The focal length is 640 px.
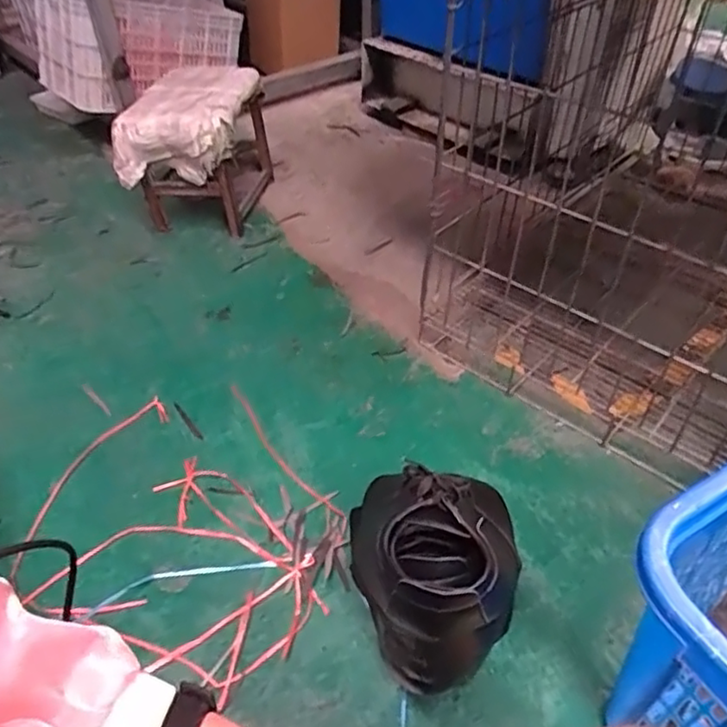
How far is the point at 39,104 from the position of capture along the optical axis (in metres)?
1.859

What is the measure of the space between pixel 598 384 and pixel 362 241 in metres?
0.617

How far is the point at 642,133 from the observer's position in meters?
1.585

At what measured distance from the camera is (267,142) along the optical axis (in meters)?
1.609

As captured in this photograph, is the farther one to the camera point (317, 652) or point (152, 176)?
point (152, 176)

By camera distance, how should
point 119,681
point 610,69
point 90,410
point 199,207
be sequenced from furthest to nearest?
point 199,207
point 610,69
point 90,410
point 119,681

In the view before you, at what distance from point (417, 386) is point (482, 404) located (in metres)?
0.123

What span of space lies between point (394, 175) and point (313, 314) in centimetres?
56.2

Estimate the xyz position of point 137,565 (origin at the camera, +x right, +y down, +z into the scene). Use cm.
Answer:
(-32.3, 29.0, 91.1)

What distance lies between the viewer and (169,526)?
0.962 metres

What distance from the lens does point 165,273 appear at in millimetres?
1342

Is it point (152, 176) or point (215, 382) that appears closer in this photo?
point (215, 382)

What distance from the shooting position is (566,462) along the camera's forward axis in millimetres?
1048

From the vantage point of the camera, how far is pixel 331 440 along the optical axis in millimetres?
1068

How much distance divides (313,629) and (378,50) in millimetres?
1561

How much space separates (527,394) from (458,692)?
0.521 meters

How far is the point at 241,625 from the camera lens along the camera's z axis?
848 mm

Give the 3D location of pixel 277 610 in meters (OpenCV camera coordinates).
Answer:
(-0.117, 0.337, 0.866)

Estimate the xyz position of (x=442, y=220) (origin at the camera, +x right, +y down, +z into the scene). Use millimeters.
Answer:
(133, -240, 1070)

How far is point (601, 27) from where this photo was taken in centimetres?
118.2

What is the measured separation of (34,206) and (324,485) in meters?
1.071

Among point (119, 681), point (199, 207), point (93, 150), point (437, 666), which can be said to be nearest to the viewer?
point (119, 681)

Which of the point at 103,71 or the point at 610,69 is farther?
the point at 103,71
